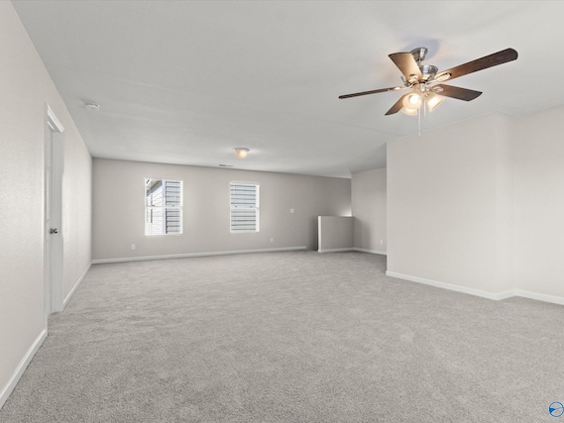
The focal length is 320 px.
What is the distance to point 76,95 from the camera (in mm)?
3372

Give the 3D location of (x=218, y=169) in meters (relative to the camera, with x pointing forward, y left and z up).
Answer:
(8.26, 1.64, 1.08)

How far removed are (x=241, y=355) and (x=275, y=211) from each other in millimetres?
6811

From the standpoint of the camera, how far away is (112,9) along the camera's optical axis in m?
1.98

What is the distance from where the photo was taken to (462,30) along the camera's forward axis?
2.15 meters

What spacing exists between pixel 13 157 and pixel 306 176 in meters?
8.00

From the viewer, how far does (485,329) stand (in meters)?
2.81

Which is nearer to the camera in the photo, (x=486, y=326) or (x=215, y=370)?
(x=215, y=370)

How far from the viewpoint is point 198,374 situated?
206 centimetres

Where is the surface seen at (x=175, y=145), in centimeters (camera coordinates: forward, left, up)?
(566, 187, 117)

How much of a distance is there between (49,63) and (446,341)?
13.1 feet

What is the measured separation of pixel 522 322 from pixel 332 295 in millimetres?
1989

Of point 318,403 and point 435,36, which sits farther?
point 435,36

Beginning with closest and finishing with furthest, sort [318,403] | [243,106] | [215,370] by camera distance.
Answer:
[318,403]
[215,370]
[243,106]

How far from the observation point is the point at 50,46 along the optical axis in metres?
2.40

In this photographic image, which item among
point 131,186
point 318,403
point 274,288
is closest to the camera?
point 318,403

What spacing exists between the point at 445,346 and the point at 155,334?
2411mm

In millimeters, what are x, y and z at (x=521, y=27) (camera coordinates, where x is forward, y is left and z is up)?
(2108, -1636, 1256)

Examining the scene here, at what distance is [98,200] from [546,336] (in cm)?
773

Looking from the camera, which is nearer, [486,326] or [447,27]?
[447,27]

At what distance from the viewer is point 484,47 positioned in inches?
92.2

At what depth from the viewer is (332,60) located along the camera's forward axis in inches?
102

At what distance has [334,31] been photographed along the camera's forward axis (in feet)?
7.13
